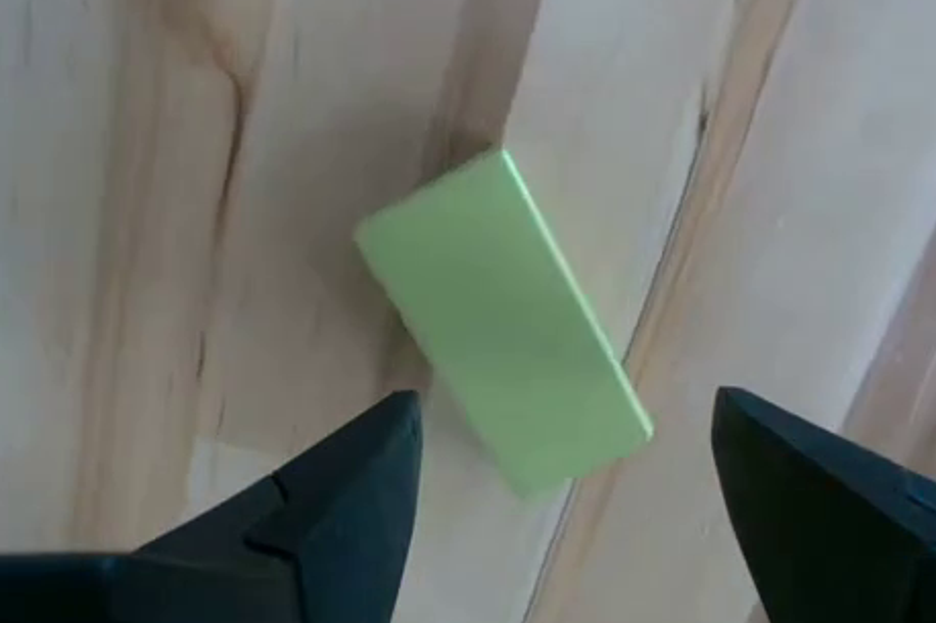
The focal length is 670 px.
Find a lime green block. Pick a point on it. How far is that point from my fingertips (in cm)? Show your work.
Where the fingertips would meet: pixel (578, 417), depth ≈ 10.9 cm
Lime green block: pixel (460, 250), depth ≈ 11.2 cm
Ahead = object depth - fingertip depth = 11.2 - 10.9 = 0.3 cm
Right of the fingertips ≈ -1.9 cm
Down from the fingertips ≈ -2.7 cm
Distance = √(ahead² + right² + down²) = √(0.3² + (-1.9)² + (-2.7)²) = 3.3 cm
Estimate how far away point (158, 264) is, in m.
0.125
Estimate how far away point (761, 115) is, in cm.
12.3
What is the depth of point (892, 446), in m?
0.145
